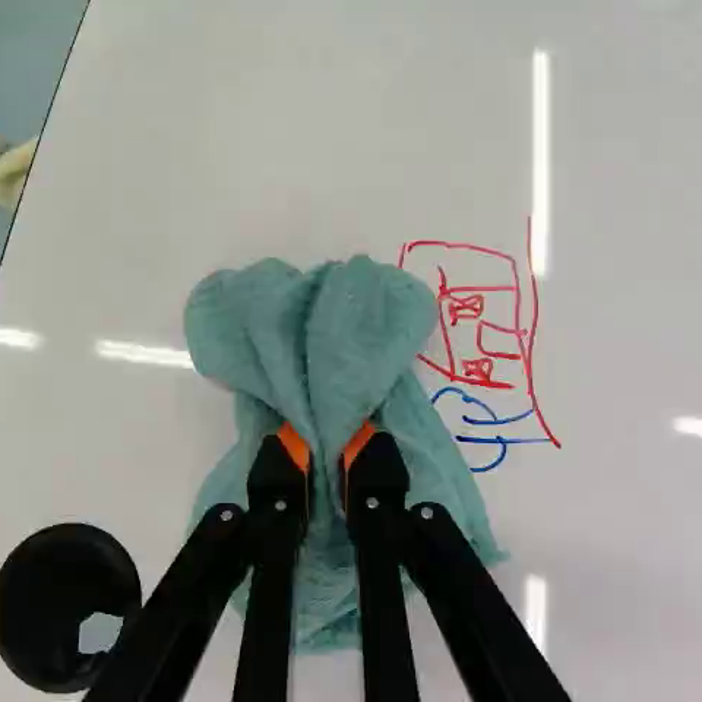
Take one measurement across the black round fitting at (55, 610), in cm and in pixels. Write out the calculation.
Actual span ≈ 9.0 cm
Opposite edges: (14, 675), (105, 533)
Apparent span = √((105 − 14)² + (675 − 533)²) = 169 px
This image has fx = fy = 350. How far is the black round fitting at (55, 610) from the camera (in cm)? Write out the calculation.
Depth = focal length × actual span / apparent span = 350 × 9.0 / 169 = 18.6 cm
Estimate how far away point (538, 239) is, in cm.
24.1
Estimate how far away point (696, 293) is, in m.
0.229
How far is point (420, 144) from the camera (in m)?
0.257
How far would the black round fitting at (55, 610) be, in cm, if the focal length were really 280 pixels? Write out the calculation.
Depth = focal length × actual span / apparent span = 280 × 9.0 / 169 = 14.9 cm
